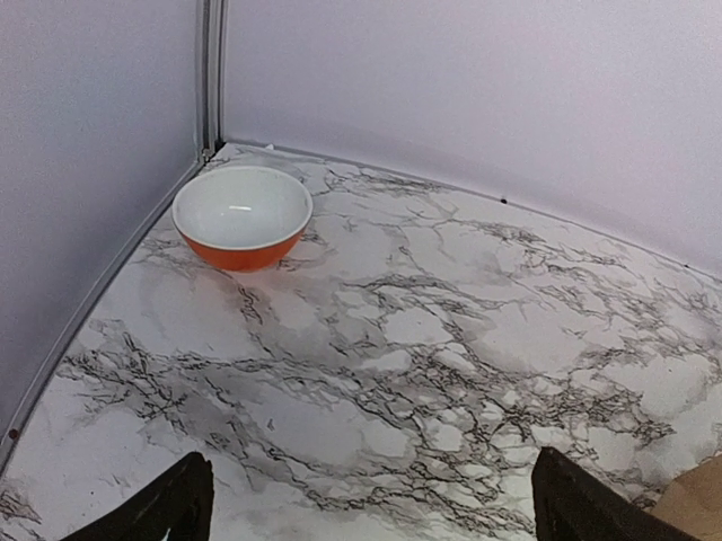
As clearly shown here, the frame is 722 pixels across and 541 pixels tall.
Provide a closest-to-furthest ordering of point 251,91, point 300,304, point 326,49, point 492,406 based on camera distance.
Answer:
point 492,406 < point 300,304 < point 326,49 < point 251,91

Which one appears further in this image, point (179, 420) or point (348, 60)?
point (348, 60)

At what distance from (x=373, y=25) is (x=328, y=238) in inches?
10.50

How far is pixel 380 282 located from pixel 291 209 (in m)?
0.10

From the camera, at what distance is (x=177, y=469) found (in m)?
0.08

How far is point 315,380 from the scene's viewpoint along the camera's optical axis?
10.31 inches

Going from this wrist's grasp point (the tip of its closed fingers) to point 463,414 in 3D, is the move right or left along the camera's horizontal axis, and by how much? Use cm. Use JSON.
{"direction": "right", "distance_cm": 6.9}

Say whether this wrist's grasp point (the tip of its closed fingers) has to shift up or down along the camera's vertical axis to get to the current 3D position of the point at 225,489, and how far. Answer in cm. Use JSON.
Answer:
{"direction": "down", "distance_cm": 7.5}

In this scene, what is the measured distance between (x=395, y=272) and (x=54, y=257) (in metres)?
0.32

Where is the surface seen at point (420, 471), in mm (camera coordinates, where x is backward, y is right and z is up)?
(-227, 34, -127)

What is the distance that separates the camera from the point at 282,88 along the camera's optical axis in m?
0.46

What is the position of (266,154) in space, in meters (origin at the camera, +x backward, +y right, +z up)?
(-0.465, -0.131, 0.159)

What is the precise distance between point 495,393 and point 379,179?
0.976ft

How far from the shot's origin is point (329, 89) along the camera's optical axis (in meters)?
0.45

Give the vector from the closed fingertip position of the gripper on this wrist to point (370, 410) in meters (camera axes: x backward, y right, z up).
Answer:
(-0.160, 0.001, -0.039)

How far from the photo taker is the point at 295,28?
397 millimetres

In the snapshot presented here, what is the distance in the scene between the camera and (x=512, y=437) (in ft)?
0.83

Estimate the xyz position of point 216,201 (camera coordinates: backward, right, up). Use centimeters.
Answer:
(-32.5, -13.9, 7.0)

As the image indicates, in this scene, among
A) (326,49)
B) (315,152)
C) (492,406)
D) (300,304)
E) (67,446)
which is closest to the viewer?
(67,446)

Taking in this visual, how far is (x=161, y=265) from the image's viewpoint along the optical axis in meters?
0.31

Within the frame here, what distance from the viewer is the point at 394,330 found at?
1.008 feet

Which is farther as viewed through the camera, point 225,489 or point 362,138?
point 362,138

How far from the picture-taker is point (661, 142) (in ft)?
1.35

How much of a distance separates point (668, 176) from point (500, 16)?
35.2 centimetres

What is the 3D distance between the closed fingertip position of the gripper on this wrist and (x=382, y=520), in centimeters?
14.3

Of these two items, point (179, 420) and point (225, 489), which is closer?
point (225, 489)

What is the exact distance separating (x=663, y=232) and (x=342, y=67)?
575 millimetres
